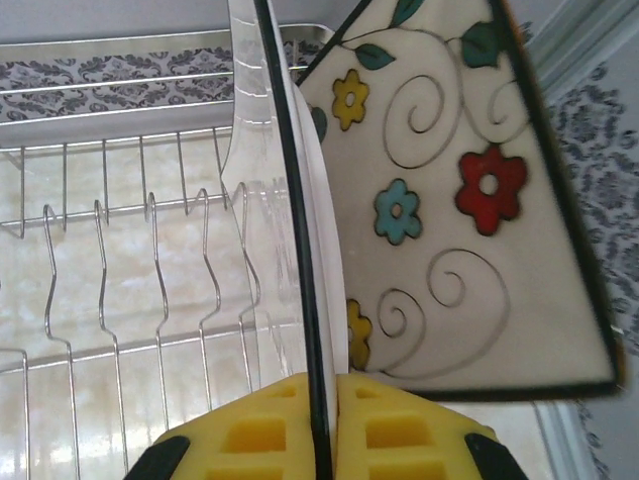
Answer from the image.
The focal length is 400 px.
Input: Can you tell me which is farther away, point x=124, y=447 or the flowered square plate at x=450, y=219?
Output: point x=124, y=447
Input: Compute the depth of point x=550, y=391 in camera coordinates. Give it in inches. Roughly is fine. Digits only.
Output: 5
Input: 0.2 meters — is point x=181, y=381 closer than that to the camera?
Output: No
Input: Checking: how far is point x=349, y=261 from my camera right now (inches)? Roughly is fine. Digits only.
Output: 10
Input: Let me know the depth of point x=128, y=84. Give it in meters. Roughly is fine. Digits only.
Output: 0.29
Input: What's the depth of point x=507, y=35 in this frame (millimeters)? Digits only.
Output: 151
